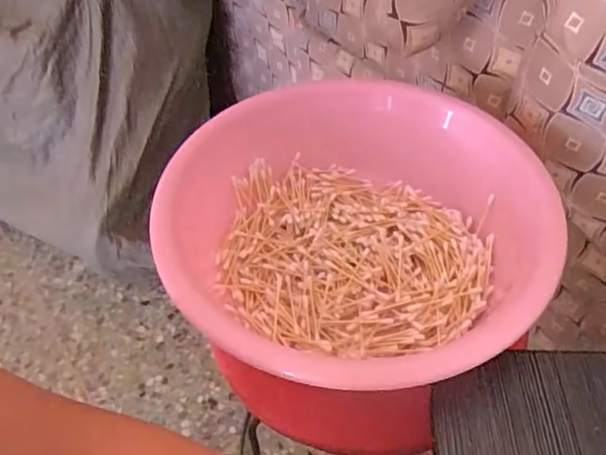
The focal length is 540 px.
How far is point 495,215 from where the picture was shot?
530mm

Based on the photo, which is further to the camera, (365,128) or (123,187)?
(123,187)

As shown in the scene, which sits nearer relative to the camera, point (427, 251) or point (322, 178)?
point (427, 251)

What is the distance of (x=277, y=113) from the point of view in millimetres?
575

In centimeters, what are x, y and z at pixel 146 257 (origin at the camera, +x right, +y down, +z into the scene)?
(-27.1, 5.1, 94.6)

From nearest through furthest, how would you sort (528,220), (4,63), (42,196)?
1. (528,220)
2. (4,63)
3. (42,196)

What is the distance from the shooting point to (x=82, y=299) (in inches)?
40.99

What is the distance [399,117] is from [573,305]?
0.390m

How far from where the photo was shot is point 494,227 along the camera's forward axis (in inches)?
20.92

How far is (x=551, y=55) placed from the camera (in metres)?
0.491

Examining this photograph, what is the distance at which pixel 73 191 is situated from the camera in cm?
90.8

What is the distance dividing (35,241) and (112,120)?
366mm

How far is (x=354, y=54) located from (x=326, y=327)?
0.495m

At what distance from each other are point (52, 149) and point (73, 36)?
0.606 feet

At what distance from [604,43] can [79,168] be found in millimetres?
779

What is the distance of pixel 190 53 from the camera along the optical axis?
0.992m

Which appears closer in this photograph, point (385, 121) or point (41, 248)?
point (385, 121)

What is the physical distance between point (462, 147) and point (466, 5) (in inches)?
6.57

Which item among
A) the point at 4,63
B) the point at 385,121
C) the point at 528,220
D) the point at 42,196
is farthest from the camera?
the point at 42,196

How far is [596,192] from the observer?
1.826 feet

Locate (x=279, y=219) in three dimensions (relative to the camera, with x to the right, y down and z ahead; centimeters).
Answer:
(-2.4, -0.8, 54.9)

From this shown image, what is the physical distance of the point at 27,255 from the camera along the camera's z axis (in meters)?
1.094

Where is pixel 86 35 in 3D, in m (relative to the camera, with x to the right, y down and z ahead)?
(-0.336, -0.298, 0.843)
